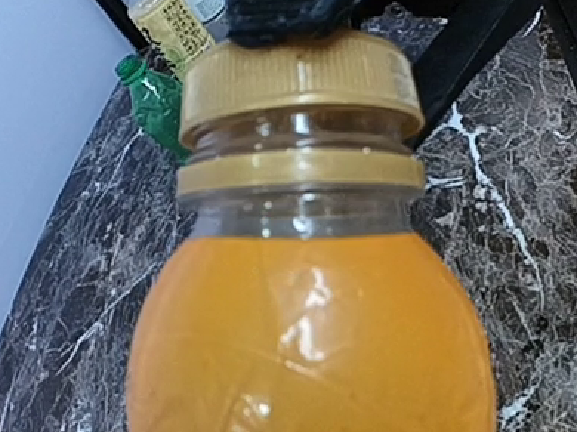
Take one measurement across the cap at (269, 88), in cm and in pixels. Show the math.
Real span ≈ 3.4 cm
Endpoints: (184, 93), (413, 80)
Span in pixels = √((413 - 184)² + (93 - 80)²) = 229 px
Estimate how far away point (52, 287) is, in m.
0.578
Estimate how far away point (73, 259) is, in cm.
59.1
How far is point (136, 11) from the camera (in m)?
0.506
